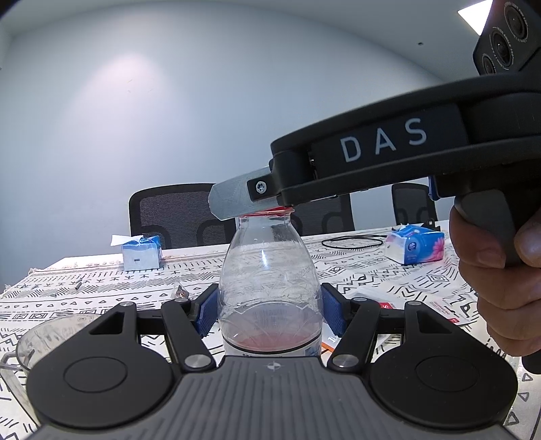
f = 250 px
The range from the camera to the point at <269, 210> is 126 millimeters.
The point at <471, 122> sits 41 millimeters from the camera.
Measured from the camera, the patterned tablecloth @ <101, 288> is 455 millimeters away.
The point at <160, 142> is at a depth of 1524 millimeters.
